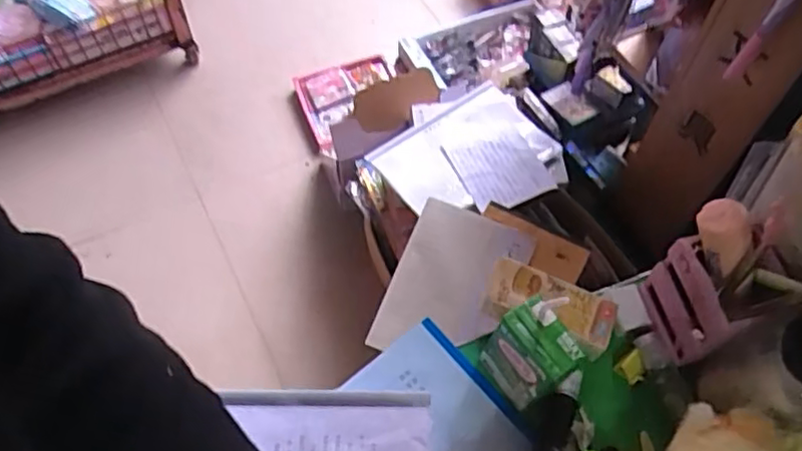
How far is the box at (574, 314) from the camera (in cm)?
60.3
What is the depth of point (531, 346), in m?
0.53
